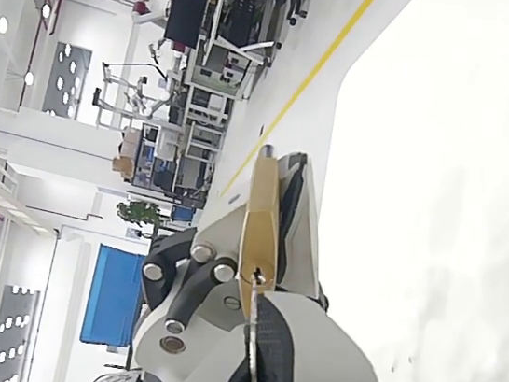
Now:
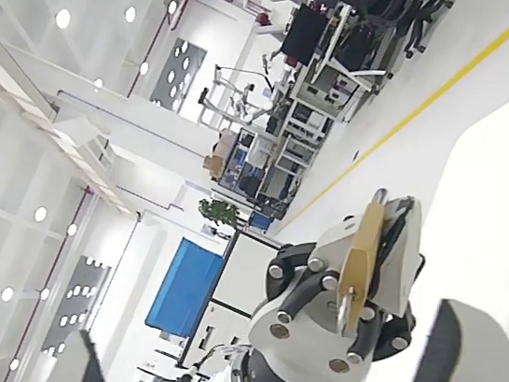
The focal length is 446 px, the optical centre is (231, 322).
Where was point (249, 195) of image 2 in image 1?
[166, 190]
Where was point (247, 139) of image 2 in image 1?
[151, 134]
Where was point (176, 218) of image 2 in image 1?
[97, 227]
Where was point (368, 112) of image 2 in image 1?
[265, 86]
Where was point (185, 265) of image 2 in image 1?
[109, 273]
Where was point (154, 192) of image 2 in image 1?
[68, 205]
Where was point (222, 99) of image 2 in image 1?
[117, 97]
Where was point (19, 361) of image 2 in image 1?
out of view
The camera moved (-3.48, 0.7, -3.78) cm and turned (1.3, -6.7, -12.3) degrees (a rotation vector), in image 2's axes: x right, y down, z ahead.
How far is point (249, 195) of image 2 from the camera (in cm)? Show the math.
Match in image 1: (166, 190)
Lens distortion: small
Without the rotation = (166, 190) rotated by (-1.3, 6.7, 12.3) degrees = (247, 197)
Shift in x = 247 - 249 = -2 px, too small to triangulate
Depth ≈ 577.6 cm
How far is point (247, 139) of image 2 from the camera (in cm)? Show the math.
Match in image 1: (151, 134)
Lens distortion: small
Without the rotation = (151, 134) rotated by (-1.3, 6.7, 12.3) degrees = (244, 140)
Shift in x = 244 - 247 = -3 px, too small to triangulate
Depth ≈ 575.1 cm
